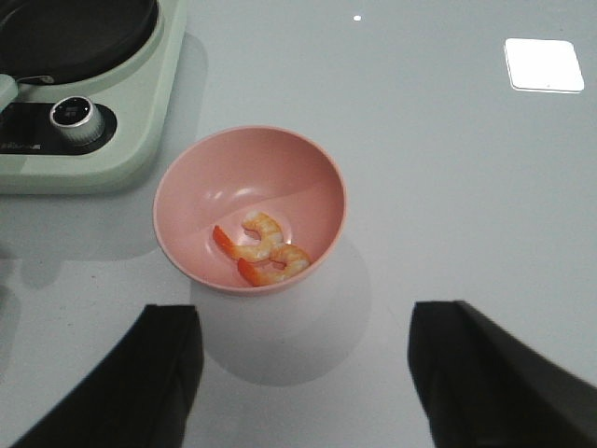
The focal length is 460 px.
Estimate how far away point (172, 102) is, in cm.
44.5
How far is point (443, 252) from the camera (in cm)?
36.3
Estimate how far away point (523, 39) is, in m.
0.480
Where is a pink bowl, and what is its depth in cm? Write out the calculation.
Pixel: (268, 170)
Edge pixels: (211, 286), (289, 130)
Size in pixels = √((289 − 211)² + (286 − 130)²) = 174 px
True size ≈ 13.0 cm
Depth = focal length × true size / size in pixels = 460 × 13.0 / 174 = 34.4 cm
